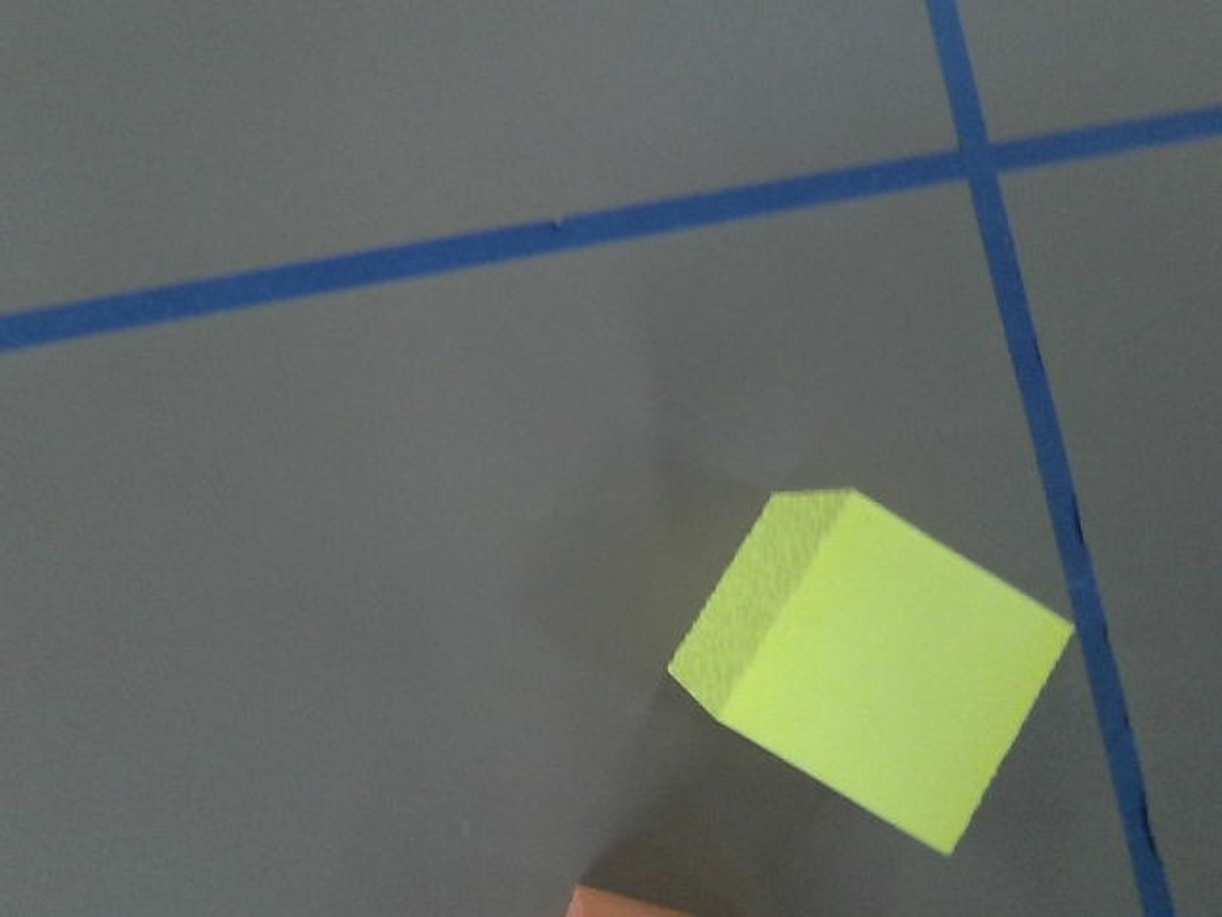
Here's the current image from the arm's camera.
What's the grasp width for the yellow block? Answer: 6.1 cm
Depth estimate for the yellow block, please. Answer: 20.3 cm
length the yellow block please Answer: 8.9 cm
